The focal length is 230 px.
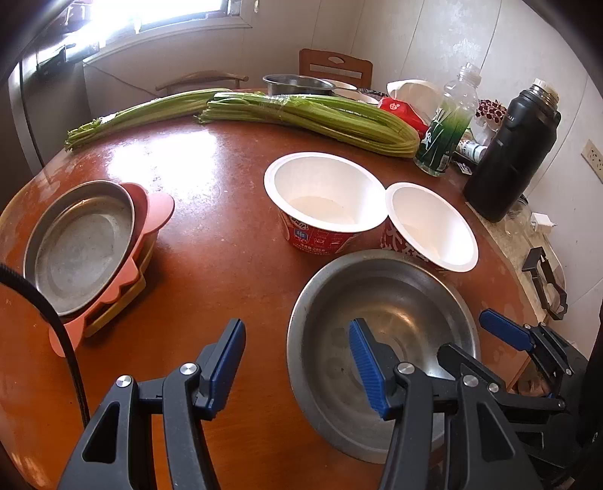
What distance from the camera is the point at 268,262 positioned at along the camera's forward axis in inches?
7.79

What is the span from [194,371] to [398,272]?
0.501 ft

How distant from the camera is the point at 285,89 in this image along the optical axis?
384mm

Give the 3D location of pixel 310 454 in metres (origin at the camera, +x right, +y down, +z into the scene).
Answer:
(0.007, 0.129, 0.116)

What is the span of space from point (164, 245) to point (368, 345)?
192 millimetres

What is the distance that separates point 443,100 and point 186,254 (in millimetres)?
430

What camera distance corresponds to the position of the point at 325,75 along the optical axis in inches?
34.59

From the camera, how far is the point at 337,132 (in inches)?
13.21

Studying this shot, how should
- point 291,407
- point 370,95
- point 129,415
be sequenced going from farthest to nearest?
point 370,95
point 291,407
point 129,415

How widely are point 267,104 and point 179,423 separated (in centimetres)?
42.7

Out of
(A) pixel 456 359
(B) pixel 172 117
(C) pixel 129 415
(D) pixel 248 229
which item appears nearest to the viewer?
(C) pixel 129 415

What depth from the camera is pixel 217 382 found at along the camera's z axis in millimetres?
73

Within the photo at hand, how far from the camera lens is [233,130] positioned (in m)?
0.336

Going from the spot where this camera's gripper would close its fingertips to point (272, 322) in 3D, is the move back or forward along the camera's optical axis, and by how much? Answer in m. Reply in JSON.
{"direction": "forward", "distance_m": 0.038}

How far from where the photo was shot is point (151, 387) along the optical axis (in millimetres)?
67

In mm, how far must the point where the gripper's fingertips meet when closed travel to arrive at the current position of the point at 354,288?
55

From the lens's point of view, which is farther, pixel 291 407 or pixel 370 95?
pixel 370 95

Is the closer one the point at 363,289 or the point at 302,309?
the point at 302,309

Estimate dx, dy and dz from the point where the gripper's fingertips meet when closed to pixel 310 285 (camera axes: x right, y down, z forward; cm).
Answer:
(0.7, -2.1, 1.0)

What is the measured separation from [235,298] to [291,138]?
0.285m

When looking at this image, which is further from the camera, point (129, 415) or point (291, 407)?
point (291, 407)

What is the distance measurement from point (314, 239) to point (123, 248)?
0.537 ft

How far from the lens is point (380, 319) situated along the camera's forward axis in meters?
0.176

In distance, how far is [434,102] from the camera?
323 millimetres

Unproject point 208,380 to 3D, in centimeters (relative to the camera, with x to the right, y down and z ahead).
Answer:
(-3.2, 4.2, 7.1)

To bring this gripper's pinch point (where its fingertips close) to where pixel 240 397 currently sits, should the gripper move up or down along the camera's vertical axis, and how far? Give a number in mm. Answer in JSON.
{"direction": "down", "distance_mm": 55}

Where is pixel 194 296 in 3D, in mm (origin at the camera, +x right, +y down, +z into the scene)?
(-83, 26, 169)
